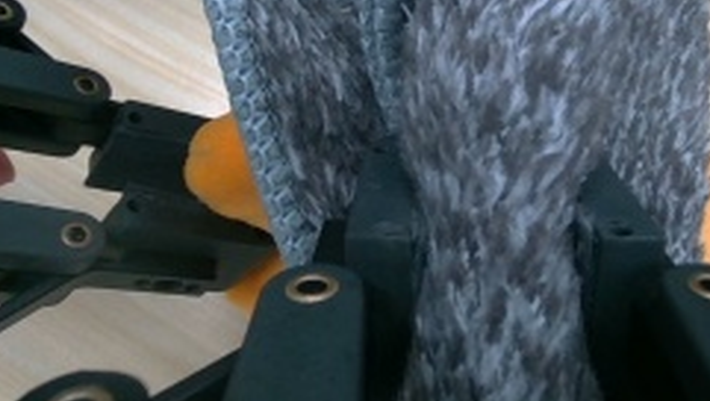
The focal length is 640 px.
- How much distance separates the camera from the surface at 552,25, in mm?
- 74 mm
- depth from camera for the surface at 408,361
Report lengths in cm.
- 7.6 cm
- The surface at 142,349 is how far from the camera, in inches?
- 8.3 in
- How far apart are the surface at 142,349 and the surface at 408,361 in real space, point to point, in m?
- 0.156 m
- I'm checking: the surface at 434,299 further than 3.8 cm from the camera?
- Yep
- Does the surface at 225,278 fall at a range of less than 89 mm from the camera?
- Nope
